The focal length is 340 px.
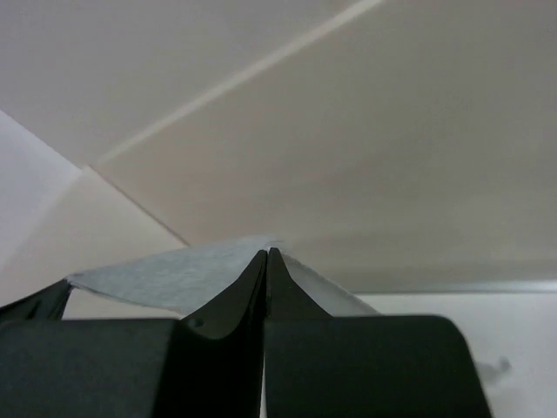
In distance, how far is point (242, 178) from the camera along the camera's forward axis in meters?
0.62

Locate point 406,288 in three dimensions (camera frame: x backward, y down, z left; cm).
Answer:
(-71.8, 16.1, -26.7)

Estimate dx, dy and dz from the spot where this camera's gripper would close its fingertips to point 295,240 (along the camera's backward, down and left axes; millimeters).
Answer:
(-606, 44, -39)

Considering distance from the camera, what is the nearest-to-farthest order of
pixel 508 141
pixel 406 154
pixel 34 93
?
pixel 508 141, pixel 406 154, pixel 34 93

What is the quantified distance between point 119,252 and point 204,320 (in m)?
0.84

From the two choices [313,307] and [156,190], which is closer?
[313,307]

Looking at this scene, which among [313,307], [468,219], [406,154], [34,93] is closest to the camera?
[313,307]

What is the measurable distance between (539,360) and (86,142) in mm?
884

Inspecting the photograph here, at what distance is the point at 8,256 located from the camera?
2.153 ft

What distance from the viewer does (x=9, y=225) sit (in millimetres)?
664

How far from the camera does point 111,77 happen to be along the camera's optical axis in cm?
52.4

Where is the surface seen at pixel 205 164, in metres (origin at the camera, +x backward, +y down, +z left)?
(-0.623, -0.087, 0.135)

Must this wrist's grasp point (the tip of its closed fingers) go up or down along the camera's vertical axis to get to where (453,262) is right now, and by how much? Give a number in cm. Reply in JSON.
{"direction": "down", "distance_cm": 7.6}

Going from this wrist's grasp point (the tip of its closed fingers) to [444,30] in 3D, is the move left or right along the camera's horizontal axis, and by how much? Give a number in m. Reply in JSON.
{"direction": "right", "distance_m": 0.164}

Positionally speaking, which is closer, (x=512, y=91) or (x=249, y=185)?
(x=512, y=91)

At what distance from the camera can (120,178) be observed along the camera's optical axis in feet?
2.53

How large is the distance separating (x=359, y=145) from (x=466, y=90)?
149 mm

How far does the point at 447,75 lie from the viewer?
36.1cm

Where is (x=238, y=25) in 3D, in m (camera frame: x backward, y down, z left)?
(-0.399, -0.219, 0.049)

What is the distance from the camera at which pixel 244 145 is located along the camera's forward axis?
21.71 inches

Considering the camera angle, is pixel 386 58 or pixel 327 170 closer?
pixel 386 58

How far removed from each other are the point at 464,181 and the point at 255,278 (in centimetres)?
45.4

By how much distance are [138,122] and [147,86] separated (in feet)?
0.30

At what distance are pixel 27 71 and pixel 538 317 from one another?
93.5 centimetres

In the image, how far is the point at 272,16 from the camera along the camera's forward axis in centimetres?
37.8

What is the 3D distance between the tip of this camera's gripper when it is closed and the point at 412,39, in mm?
308

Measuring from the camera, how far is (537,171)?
424 mm
